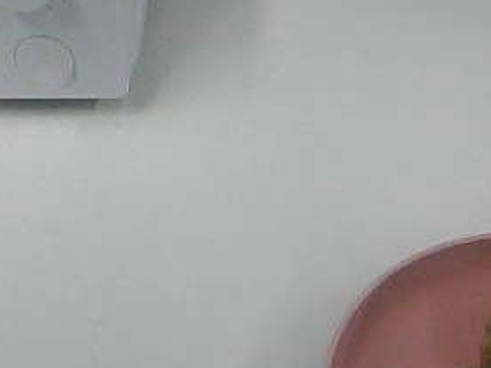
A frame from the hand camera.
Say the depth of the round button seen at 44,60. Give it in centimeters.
Around 51 centimeters.
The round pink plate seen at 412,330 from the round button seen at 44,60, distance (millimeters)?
Around 254 millimeters.
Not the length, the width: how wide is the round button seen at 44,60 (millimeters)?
Around 35 millimeters.
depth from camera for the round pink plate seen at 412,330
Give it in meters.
Around 0.39 meters.
